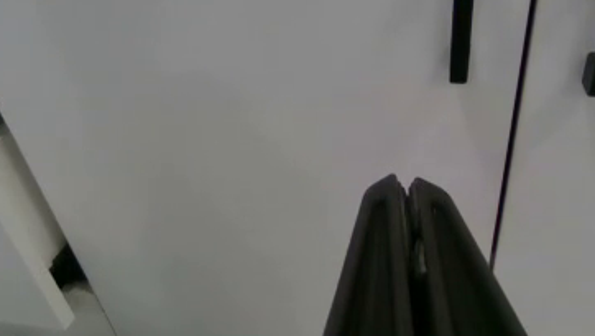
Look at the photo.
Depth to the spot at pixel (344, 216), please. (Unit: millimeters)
~412 mm.
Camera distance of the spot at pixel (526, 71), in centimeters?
~31.1 cm.
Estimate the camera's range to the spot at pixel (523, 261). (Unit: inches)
~15.4 in.
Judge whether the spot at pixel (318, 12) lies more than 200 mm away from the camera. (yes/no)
Yes.
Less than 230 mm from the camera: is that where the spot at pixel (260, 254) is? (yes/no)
No.
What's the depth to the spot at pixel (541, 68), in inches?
~12.1 in.
